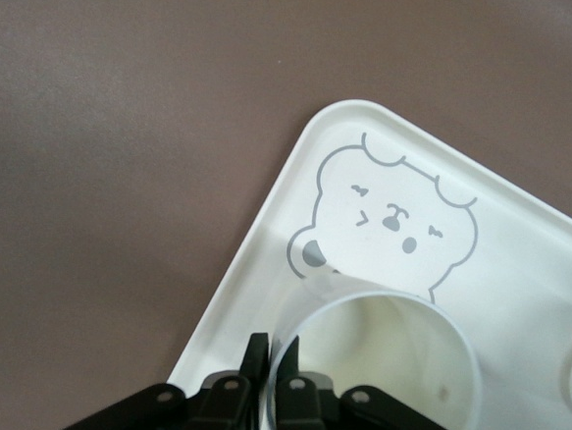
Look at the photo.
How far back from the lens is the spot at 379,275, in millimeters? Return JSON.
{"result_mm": 216}
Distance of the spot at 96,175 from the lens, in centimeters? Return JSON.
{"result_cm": 21.2}
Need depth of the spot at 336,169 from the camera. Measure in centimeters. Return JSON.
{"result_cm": 21.6}
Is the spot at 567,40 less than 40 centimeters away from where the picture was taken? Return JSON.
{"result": true}
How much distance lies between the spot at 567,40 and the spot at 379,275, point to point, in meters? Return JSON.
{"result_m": 0.186}
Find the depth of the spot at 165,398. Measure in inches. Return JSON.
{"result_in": 4.4}
